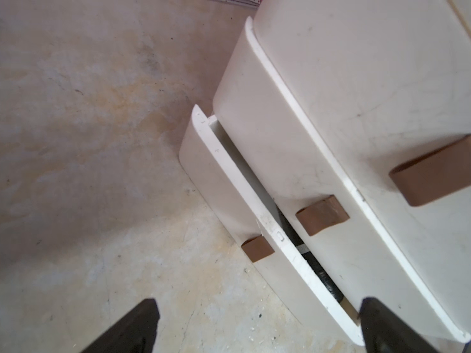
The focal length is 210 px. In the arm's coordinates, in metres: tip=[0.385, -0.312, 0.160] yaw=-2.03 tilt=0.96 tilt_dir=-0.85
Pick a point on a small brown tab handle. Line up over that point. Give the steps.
Small brown tab handle: at (324, 215)
Spot straight below the gripper: (190, 294)
Error right in the picture ≈ 0.067 m
Error up in the picture ≈ 0.054 m
Picture right, in the arm's axes = (cos(yaw), sin(yaw)) = (cos(-2.03), sin(-2.03)) = (-0.443, -0.896)
Picture up, in the arm's axes = (-sin(yaw), cos(yaw)) = (0.896, -0.443)
Move = error right × picture right + error up × picture up = 0.067 × (-0.443, -0.896) + 0.054 × (0.896, -0.443) = (0.019, -0.084) m
New position = tip + move = (0.385, -0.312) + (0.019, -0.084) = (0.404, -0.396) m
Length of the move = √(0.019² + (-0.084)²) = 0.086 m
Lined up to begin with (within 0.02 m)? 0.086 ≥ 0.02, so no
